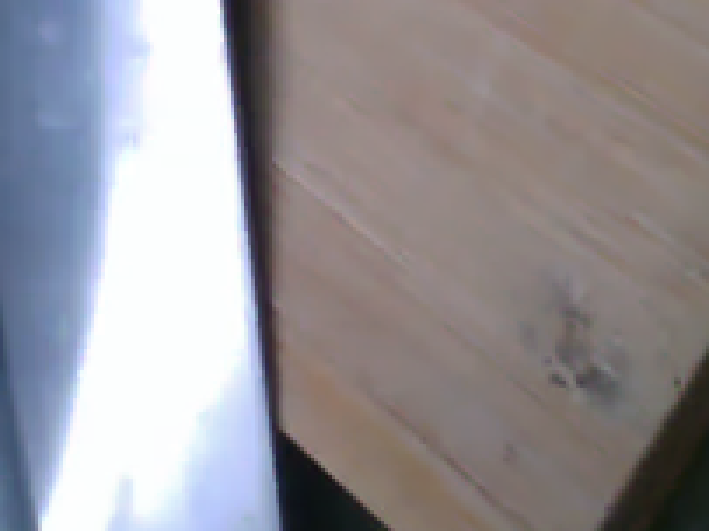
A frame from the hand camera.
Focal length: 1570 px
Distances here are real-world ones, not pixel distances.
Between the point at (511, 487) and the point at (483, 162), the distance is 4.7 centimetres.
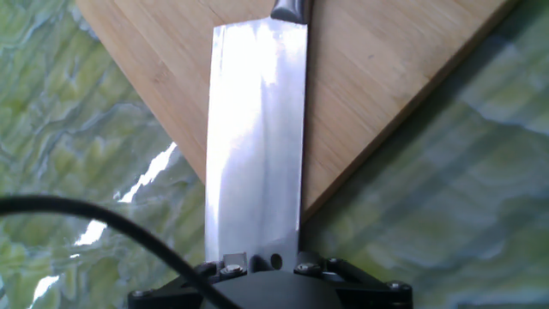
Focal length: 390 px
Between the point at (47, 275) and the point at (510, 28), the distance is 46.7 centimetres.
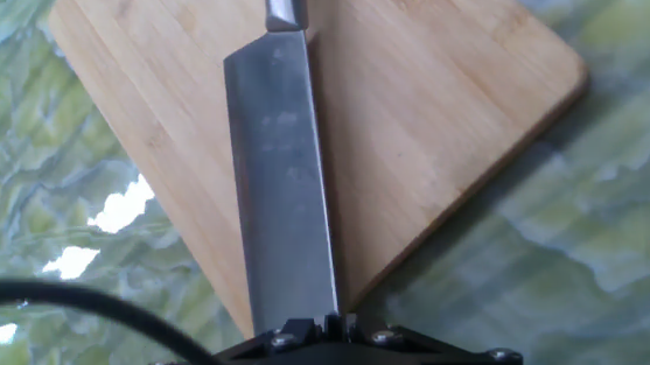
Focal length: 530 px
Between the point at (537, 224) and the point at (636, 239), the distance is 4.2 centimetres.
